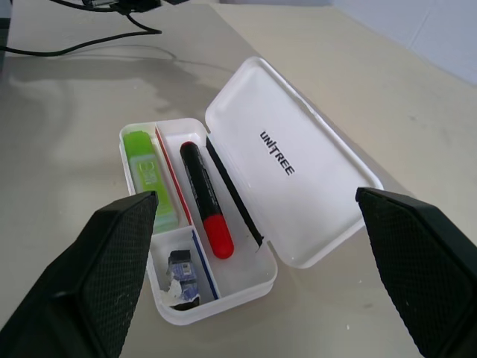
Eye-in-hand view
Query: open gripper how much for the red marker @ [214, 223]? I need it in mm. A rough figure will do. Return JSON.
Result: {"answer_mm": 17}
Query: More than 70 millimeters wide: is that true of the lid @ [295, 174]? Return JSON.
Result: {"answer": true}
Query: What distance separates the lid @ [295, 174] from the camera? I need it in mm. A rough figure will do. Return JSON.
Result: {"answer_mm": 230}
